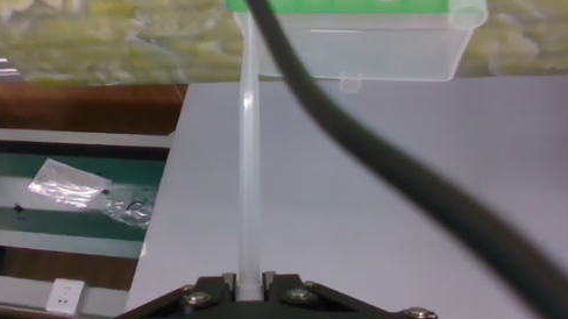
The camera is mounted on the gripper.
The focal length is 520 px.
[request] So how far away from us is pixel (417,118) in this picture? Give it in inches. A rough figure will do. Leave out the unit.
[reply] 26
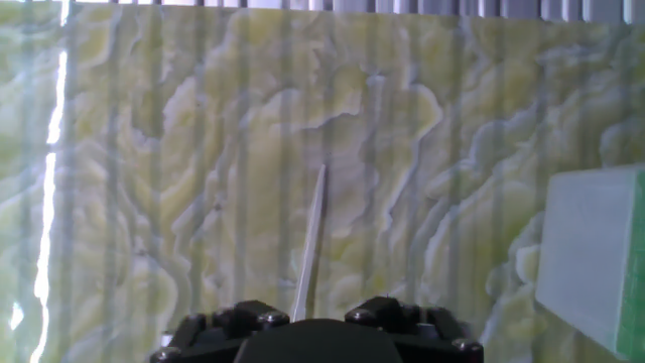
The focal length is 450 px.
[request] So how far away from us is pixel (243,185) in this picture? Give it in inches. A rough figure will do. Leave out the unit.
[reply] 17
